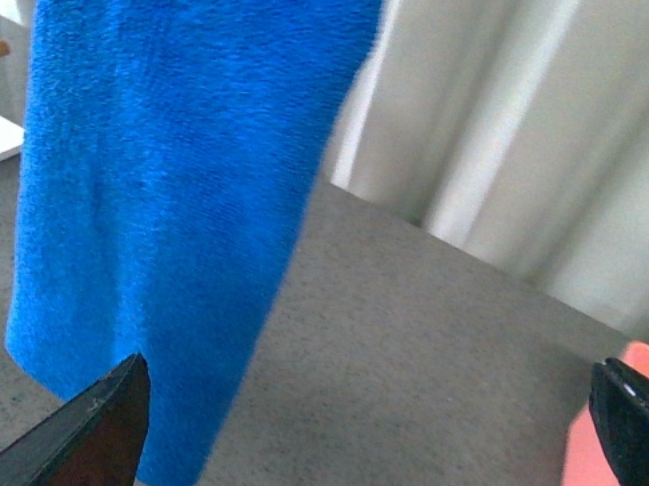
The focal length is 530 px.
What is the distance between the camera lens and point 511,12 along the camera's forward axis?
0.526 meters

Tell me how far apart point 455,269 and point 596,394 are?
51.2 cm

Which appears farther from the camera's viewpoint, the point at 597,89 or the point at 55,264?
the point at 597,89

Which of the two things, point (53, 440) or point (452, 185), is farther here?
point (452, 185)

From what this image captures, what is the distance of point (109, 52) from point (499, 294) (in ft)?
1.701

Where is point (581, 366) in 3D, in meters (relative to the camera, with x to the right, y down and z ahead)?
(0.257, 0.124, 0.527)

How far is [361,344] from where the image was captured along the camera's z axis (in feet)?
1.583

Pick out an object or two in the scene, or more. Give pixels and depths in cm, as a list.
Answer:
- towel [184,152]: 14.7 cm

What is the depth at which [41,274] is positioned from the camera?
180 mm

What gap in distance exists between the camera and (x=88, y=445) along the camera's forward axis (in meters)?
0.076

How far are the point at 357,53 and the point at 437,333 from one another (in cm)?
41.8

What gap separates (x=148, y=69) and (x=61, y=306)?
0.091 meters

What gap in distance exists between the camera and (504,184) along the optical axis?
0.569 metres

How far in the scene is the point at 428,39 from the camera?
1.803 ft

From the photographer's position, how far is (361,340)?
1.597 feet

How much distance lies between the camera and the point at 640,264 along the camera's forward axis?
540mm

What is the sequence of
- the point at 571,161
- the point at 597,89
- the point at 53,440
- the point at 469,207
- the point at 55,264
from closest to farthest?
the point at 53,440
the point at 55,264
the point at 597,89
the point at 571,161
the point at 469,207

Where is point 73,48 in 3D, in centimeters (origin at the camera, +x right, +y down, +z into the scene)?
(-7.0, -5.4, 14.7)
